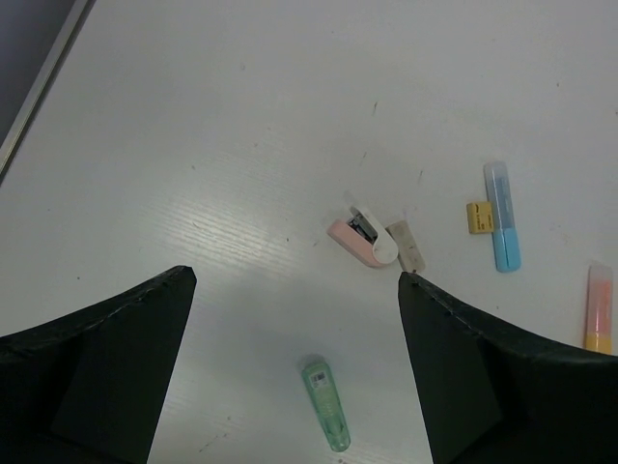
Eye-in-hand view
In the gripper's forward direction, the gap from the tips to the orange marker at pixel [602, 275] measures 0.148 m.
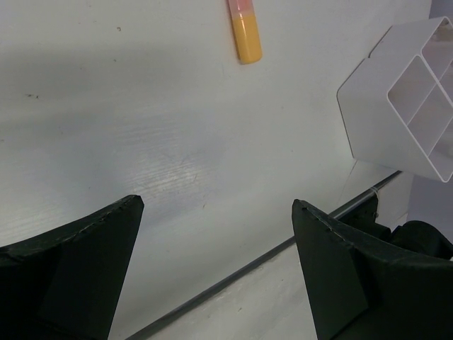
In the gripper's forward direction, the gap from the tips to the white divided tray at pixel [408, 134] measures 0.185 m.
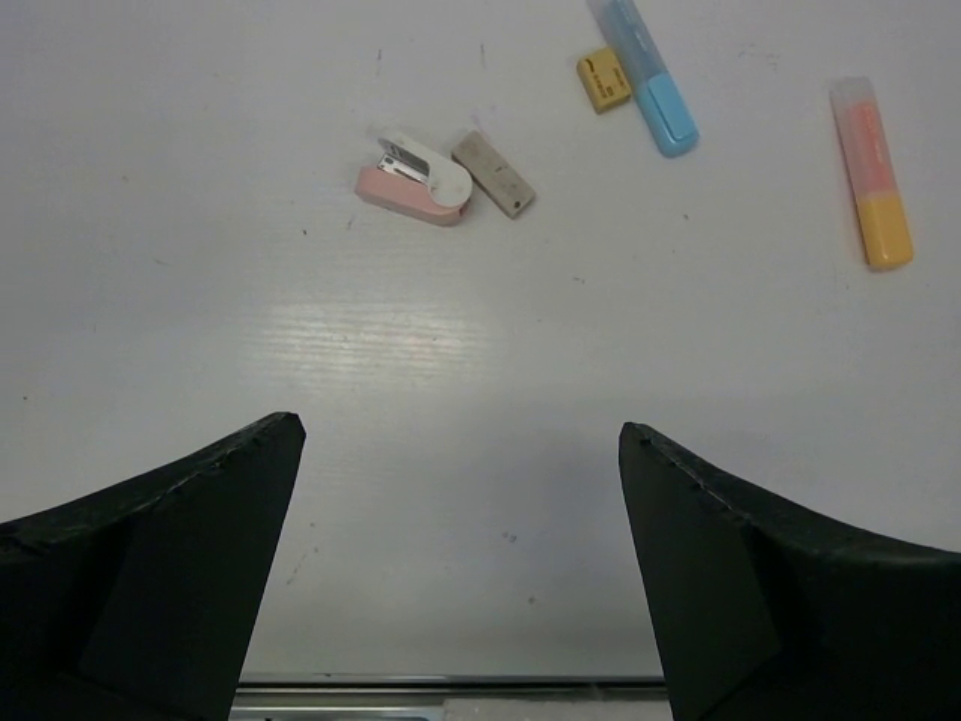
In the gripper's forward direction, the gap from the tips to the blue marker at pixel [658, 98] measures 0.263 m.
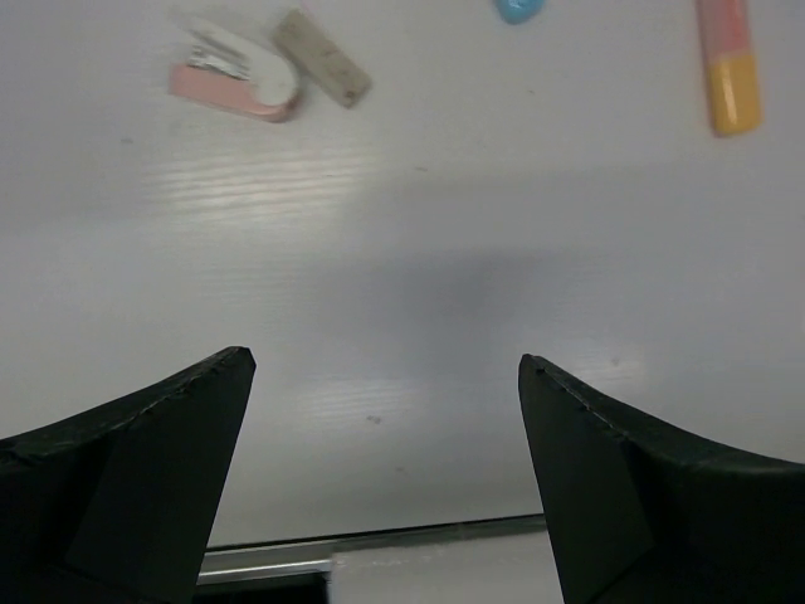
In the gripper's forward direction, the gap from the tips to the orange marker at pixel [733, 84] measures 0.195 m.
